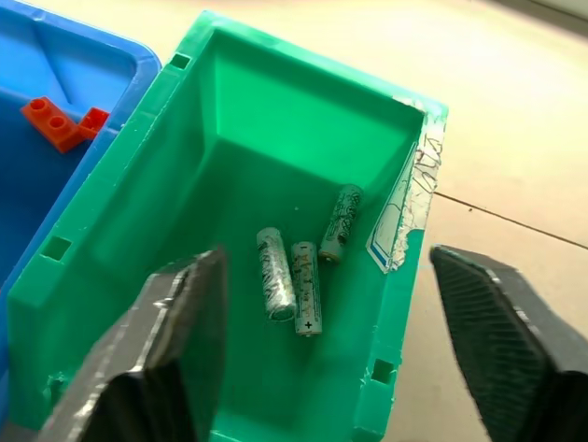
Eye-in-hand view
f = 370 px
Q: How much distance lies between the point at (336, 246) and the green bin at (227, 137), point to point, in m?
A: around 0.099 m
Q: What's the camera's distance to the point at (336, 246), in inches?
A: around 8.3 in
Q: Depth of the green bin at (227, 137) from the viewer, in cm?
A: around 23.6 cm
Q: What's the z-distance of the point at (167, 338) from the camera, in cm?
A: around 6.0 cm
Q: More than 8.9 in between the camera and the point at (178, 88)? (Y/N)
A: N
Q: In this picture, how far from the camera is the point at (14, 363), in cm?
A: around 12.1 cm
